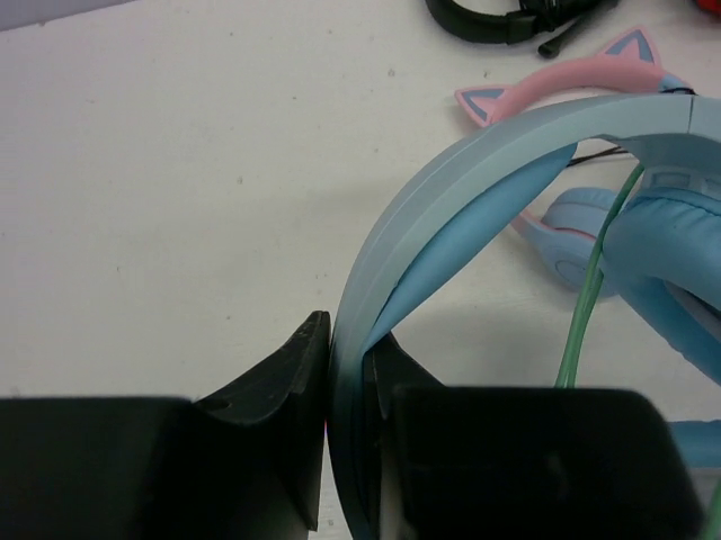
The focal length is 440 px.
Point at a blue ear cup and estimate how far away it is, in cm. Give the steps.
Position in the image: (575, 218)
Opposite edges: (550, 270), (581, 188)
Size in pixels = √((581 − 550)² + (270 − 188)²) = 88 px
Actual size ≈ 6.4 cm
Distance = focal length × actual size ÷ size in pixels = 440 × 6.4 ÷ 88 = 32.0 cm
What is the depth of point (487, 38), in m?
0.397
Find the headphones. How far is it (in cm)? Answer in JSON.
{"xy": [626, 66], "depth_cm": 36.6}
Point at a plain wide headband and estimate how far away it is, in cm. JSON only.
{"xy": [436, 224], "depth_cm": 9.9}
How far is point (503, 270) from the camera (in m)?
0.368
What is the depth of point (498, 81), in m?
0.406
